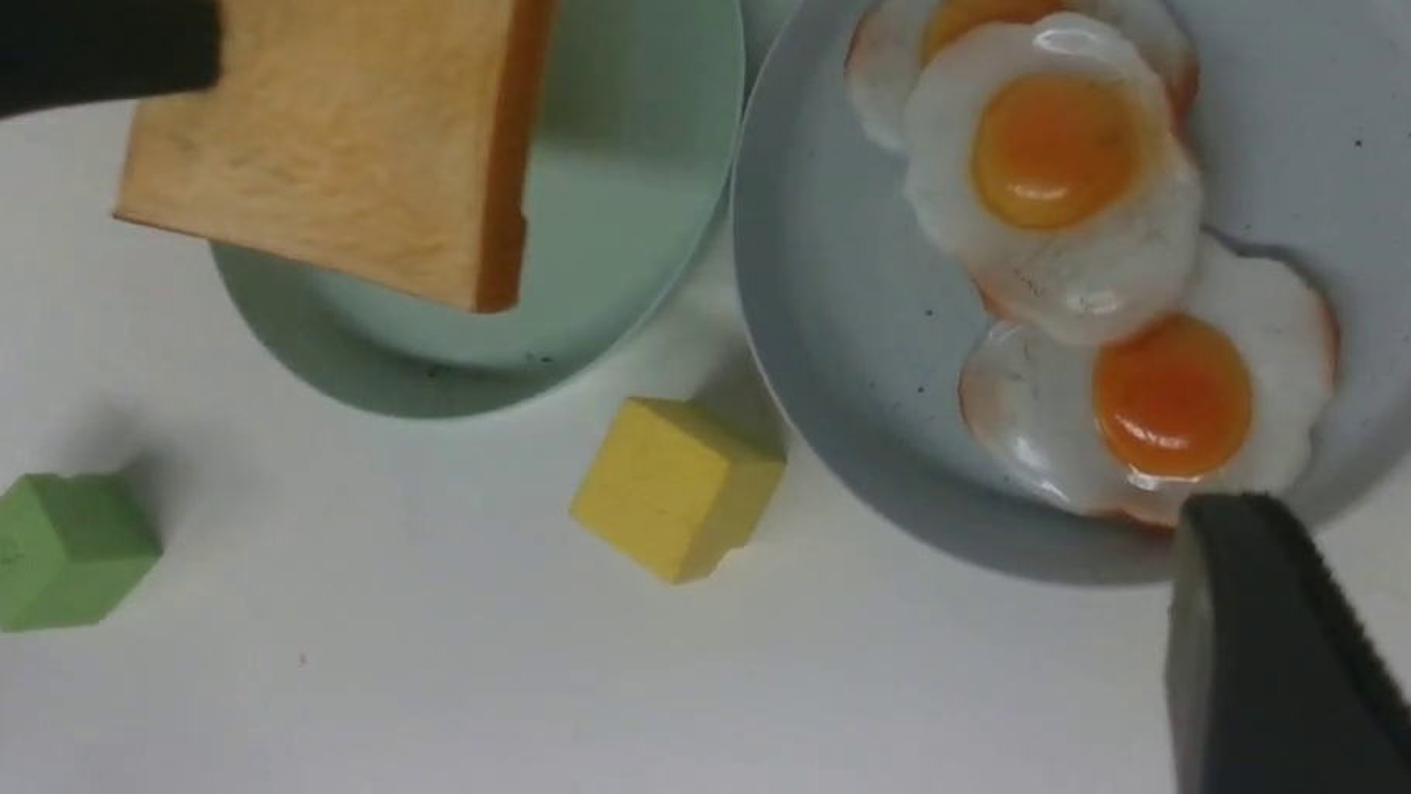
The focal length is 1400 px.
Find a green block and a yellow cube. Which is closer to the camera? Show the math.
Green block: pixel (59, 548), depth ≈ 42.0 cm
Yellow cube: pixel (679, 481), depth ≈ 34.8 cm
Compare the depths: 34.8 < 42.0
Closer to the camera: yellow cube
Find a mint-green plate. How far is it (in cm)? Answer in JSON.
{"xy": [403, 357], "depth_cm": 42.4}
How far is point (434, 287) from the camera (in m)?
0.344
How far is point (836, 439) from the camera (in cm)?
35.6
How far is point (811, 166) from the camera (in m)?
0.380
